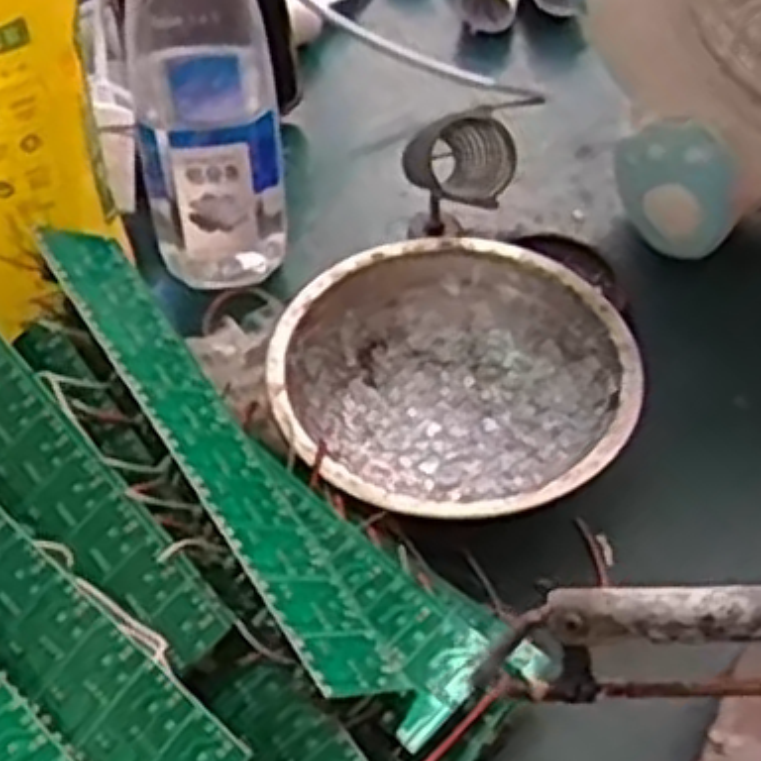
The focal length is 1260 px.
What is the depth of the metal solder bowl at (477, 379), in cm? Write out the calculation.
Endpoints: (263, 379), (645, 379)
True size: about 13.9 cm
Size in pixels = 645 - 263 = 382 px
Depth = focal length * true size / size in pixels = 1260 * 13.9 / 382 = 45.8 cm
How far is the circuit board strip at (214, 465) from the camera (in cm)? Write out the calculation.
Endpoints: (97, 238), (402, 695)
True size: about 17.4 cm
Size in pixels = sqrt((402 - 97)^2 + (695 - 238)^2) = 549 px
Depth = focal length * true size / size in pixels = 1260 * 17.4 / 549 = 39.9 cm
